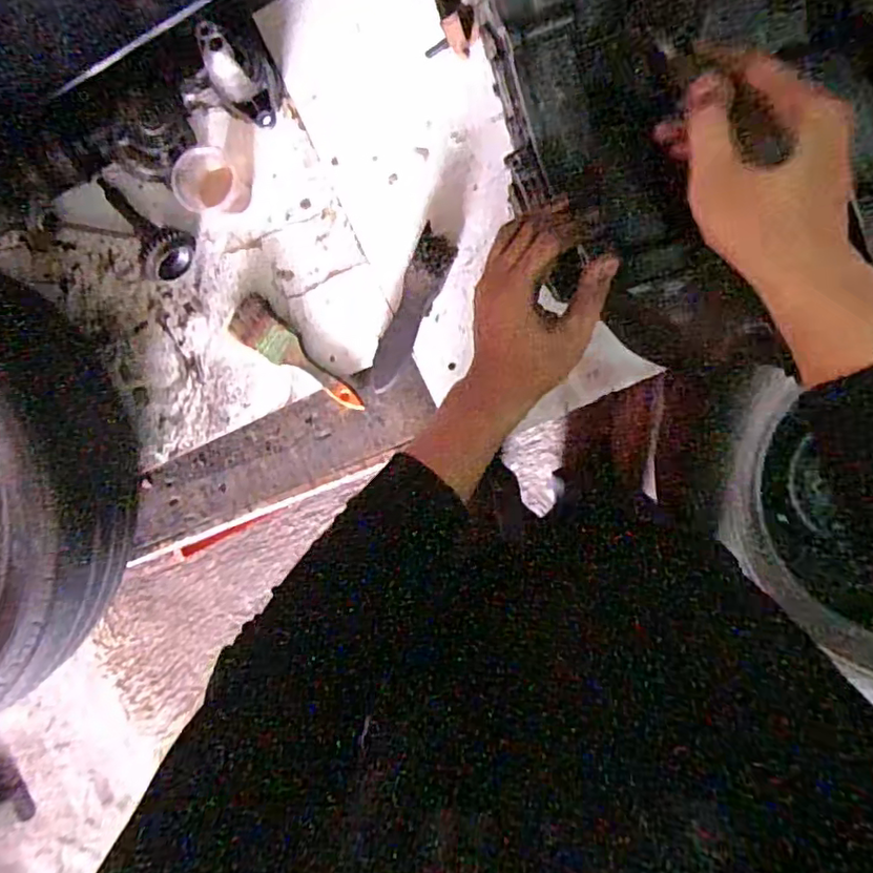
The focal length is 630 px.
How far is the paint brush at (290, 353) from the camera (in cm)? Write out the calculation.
Edge pixels: (242, 300), (355, 411)
Actual span parallel to the image plane ≈ 18.2 cm
Span in the image = √((355 − 242)² + (411 − 300)²) = 158 px
Distance = focal length × actual span / span in the image = 630 × 18.2 / 158 = 72.6 cm
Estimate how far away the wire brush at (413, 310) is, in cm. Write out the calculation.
Edge pixels: (442, 235), (377, 394)
Actual span parallel to the image plane ≈ 18.8 cm
Span in the image = √((442 − 377)² + (394 − 235)²) = 172 px
Distance = focal length × actual span / span in the image = 630 × 18.8 / 172 = 68.9 cm
